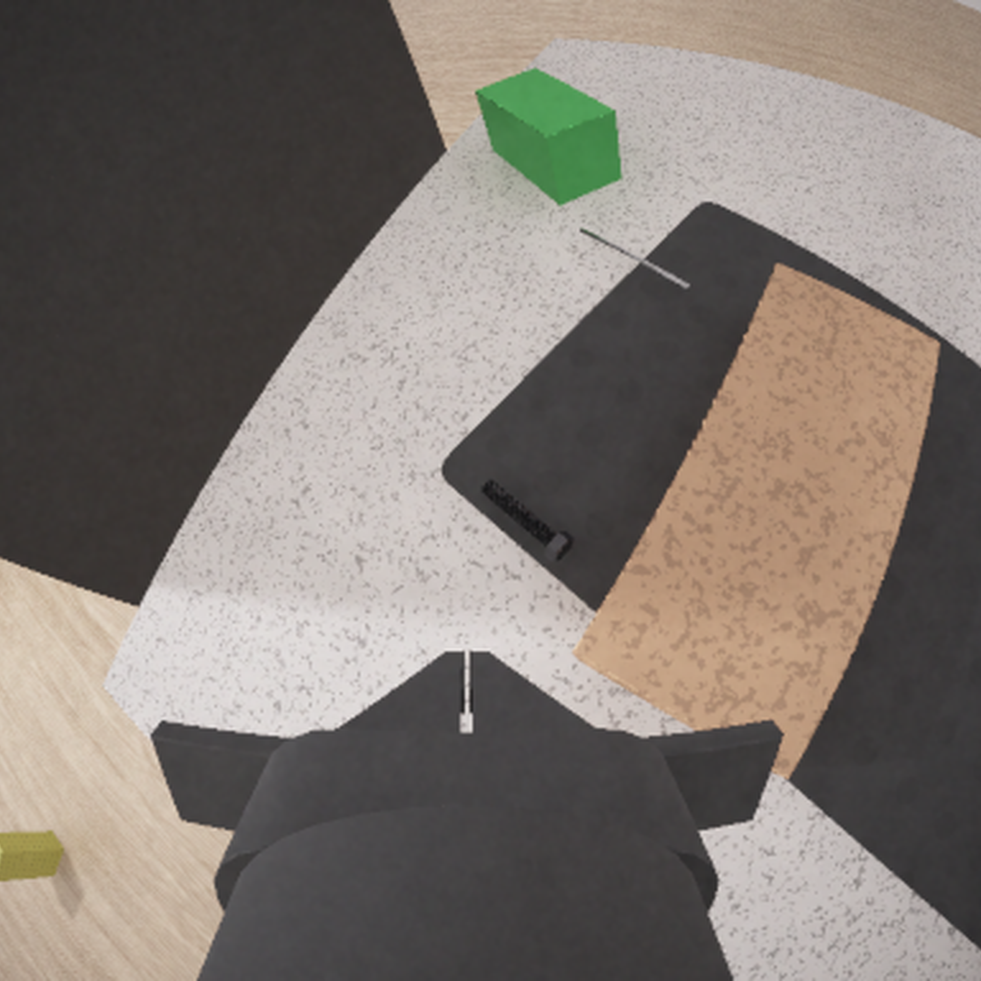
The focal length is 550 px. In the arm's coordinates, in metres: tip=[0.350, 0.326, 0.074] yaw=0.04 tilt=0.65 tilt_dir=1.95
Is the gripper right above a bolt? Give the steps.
Bolt: pixel (530, 522)
Where the gripper would land if lowered straight down: (525, 680)
Offset right in the image ≈ 0.006 m
Offset up in the image ≈ 0.068 m
Image right, in the arm's axes = (cos(yaw), sin(yaw)) = (cos(0.04), sin(0.04)) = (0.999, 0.040)
Image up, in the arm's axes = (-sin(yaw), cos(yaw)) = (-0.040, 0.999)
Move = offset right · image right + offset up · image up = 0.006 · (0.999, 0.040) + 0.068 · (-0.040, 0.999) = (0.003, 0.068) m
Target = tip + move = (0.350, 0.326) + (0.003, 0.068) = (0.353, 0.394) m
Length of the move = √(0.003² + 0.068²) = 0.068 m
Lined up (within 0.02 m)? 0.068 ≥ 0.02, so no
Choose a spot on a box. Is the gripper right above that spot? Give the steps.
Box: pixel (775, 522)
Where the gripper would land if lowered straight down: (525, 680)
Offset right in the image ≈ 0.105 m
Offset up in the image ≈ 0.047 m
Image right, in the arm's axes = (cos(yaw), sin(yaw)) = (cos(0.04), sin(0.04)) = (0.999, 0.040)
Image up, in the arm's axes = (-sin(yaw), cos(yaw)) = (-0.040, 0.999)
Move = offset right · image right + offset up · image up = 0.105 · (0.999, 0.040) + 0.047 · (-0.040, 0.999) = (0.103, 0.051) m
Target = tip + move = (0.350, 0.326) + (0.103, 0.051) = (0.453, 0.377) m
Length of the move = √(0.103² + 0.051²) = 0.115 m
Lined up (within 0.02 m)? 0.115 ≥ 0.02, so no
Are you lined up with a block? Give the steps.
Block: pixel (553, 134)
Where the gripper would land if lowered straight down: (525, 680)
Offset right in the image ≈ 0.046 m
Offset up in the image ≈ 0.292 m
Image right, in the arm's axes = (cos(yaw), sin(yaw)) = (cos(0.04), sin(0.04)) = (0.999, 0.040)
Image up, in the arm's axes = (-sin(yaw), cos(yaw)) = (-0.040, 0.999)
Move = offset right · image right + offset up · image up = 0.046 · (0.999, 0.040) + 0.292 · (-0.040, 0.999) = (0.034, 0.294) m
Target = tip + move = (0.350, 0.326) + (0.034, 0.294) = (0.384, 0.620) m
Length of the move = √(0.034² + 0.294²) = 0.296 m
Lined up (within 0.02 m)? 0.296 ≥ 0.02, so no
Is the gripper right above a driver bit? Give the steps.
Driver bit: pixel (637, 259)
Where the gripper would land if lowered straight down: (525, 680)
Offset right in the image ≈ 0.081 m
Offset up in the image ≈ 0.225 m
Image right, in the arm's axes = (cos(yaw), sin(yaw)) = (cos(0.04), sin(0.04)) = (0.999, 0.040)
Image up, in the arm's axes = (-sin(yaw), cos(yaw)) = (-0.040, 0.999)
Move = offset right · image right + offset up · image up = 0.081 · (0.999, 0.040) + 0.225 · (-0.040, 0.999) = (0.072, 0.228) m
Target = tip + move = (0.350, 0.326) + (0.072, 0.228) = (0.422, 0.554) m
Length of the move = √(0.072² + 0.228²) = 0.239 m
Lined up (within 0.02 m)? 0.239 ≥ 0.02, so no
